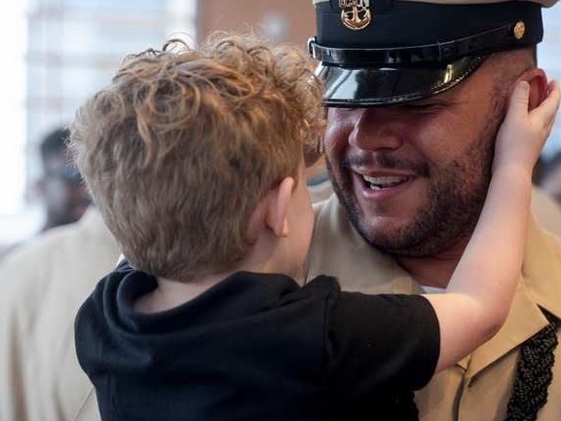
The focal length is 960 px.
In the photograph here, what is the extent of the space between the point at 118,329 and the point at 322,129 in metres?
0.39

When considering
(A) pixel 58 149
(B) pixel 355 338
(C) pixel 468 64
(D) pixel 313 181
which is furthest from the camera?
(A) pixel 58 149

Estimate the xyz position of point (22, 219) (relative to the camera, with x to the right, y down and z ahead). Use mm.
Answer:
(-2034, 73, 7529)

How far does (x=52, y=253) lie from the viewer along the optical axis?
291 centimetres

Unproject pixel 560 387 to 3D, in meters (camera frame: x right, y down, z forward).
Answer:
(0.43, 0.27, 1.49)

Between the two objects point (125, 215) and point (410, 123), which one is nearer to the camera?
point (125, 215)

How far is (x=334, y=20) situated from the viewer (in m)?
1.58

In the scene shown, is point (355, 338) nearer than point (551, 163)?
Yes

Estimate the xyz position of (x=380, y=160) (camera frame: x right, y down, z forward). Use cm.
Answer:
(16, -8, 153)

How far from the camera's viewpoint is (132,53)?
1.29 m

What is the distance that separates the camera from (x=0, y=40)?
289 inches

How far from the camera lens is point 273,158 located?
1.18 metres

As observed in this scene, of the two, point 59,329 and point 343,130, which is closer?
point 343,130

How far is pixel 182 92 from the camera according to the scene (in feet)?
3.72

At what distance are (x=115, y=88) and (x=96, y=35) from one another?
6.75 meters

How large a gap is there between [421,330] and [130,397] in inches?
14.6

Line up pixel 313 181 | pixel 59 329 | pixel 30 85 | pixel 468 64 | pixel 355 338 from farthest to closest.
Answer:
pixel 30 85 → pixel 313 181 → pixel 59 329 → pixel 468 64 → pixel 355 338

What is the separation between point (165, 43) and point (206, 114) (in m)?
0.20

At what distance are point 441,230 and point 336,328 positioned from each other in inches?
18.4

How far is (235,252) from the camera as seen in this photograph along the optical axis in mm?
1179

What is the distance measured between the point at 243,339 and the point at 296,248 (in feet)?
0.61

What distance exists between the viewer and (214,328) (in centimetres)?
113

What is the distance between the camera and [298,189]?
1.27m
